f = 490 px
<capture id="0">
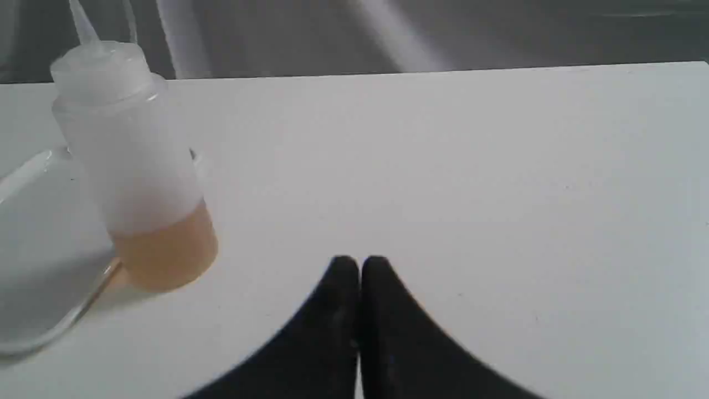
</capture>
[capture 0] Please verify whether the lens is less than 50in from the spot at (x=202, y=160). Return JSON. {"estimate": true}
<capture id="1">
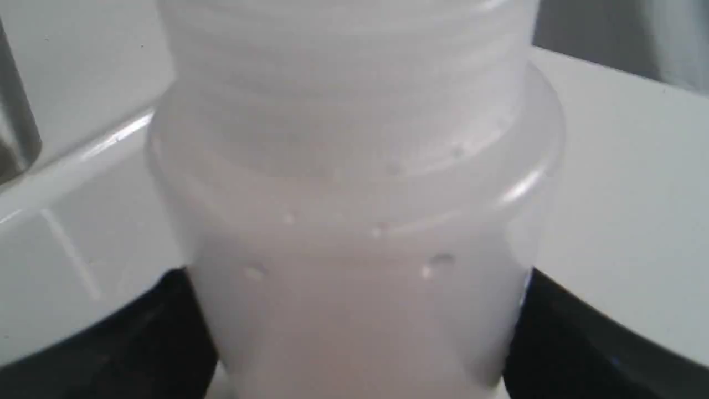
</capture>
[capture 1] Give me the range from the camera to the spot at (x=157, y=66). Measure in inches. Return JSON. {"estimate_in": 15.5}
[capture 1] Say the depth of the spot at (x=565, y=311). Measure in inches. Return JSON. {"estimate_in": 3.5}
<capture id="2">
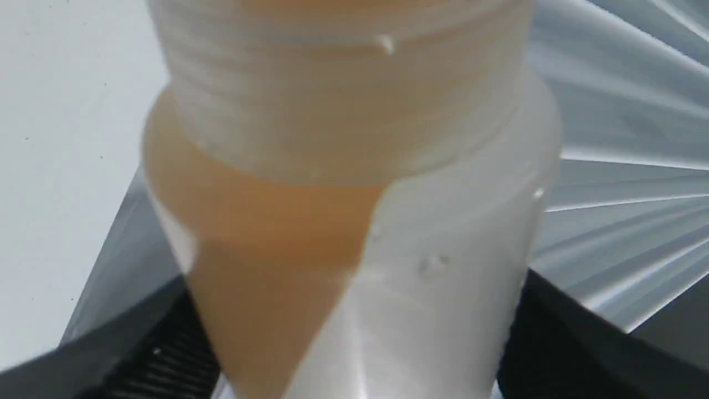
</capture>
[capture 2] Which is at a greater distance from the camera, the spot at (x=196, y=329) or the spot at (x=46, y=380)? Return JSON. {"estimate": "spot at (x=196, y=329)"}
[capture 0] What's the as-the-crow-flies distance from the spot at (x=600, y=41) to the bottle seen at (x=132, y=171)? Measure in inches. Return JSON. {"estimate_in": 53.2}
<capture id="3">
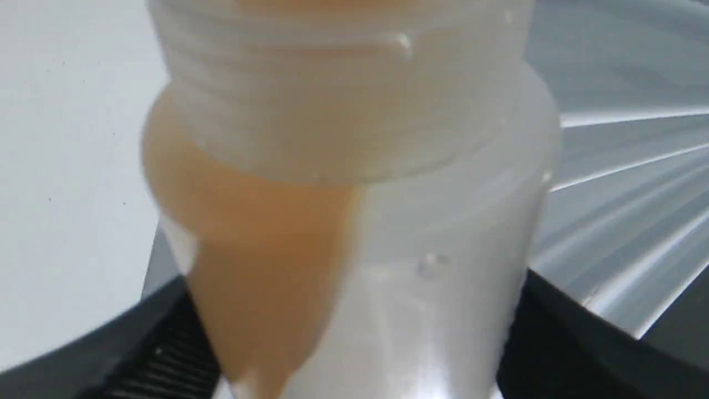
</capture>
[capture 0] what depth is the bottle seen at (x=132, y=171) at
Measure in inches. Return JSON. {"estimate_in": 12.8}
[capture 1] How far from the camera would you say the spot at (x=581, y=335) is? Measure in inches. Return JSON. {"estimate_in": 3.2}
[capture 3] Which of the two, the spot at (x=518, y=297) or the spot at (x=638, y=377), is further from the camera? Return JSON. {"estimate": "spot at (x=518, y=297)"}
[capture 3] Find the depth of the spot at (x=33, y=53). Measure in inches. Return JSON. {"estimate_in": 9.9}
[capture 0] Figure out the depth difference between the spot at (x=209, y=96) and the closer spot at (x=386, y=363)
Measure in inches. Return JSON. {"estimate_in": 23.3}
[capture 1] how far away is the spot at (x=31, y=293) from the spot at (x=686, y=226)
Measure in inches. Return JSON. {"estimate_in": 15.3}
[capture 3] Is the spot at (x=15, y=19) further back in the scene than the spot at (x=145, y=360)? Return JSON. {"estimate": true}
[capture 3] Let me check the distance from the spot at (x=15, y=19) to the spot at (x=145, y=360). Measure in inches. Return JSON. {"estimate_in": 9.2}
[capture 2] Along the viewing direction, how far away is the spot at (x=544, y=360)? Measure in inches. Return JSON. {"estimate_in": 3.5}
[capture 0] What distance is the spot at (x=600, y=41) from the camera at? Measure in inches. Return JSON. {"estimate_in": 52.8}
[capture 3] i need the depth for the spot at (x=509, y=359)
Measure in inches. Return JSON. {"estimate_in": 4.2}
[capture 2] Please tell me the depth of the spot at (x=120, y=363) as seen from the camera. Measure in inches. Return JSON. {"estimate_in": 2.7}
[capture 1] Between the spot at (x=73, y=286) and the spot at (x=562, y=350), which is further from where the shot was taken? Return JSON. {"estimate": "spot at (x=73, y=286)"}
